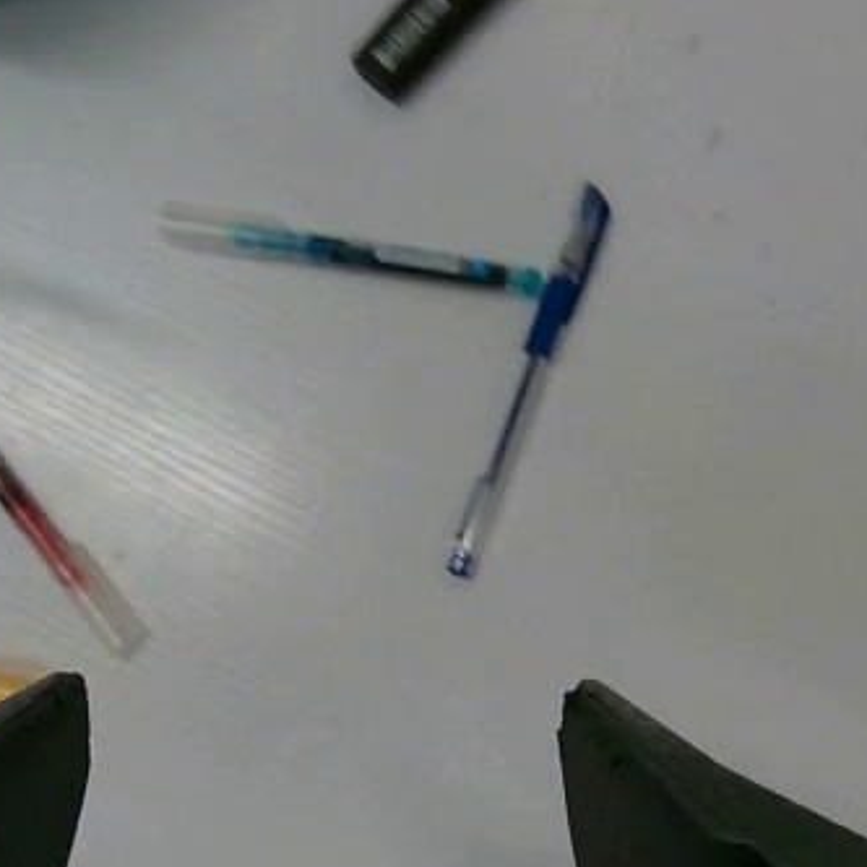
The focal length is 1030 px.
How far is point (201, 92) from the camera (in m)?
0.385
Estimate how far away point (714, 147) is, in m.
0.373
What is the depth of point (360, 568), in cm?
37.1
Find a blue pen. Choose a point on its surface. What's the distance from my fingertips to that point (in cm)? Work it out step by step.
Where the fingertips would meet: pixel (320, 699), depth ≈ 14.9 cm
Blue pen: pixel (561, 300), depth ≈ 36.9 cm
Ahead = object depth - fingertip depth = 36.9 - 14.9 = 22.0 cm
Right of the fingertips ≈ 7.8 cm
Down from the fingertips ≈ -11.6 cm
Distance = √(ahead² + right² + down²) = √(22.0² + 7.8² + (-11.6)²) = 26.1 cm
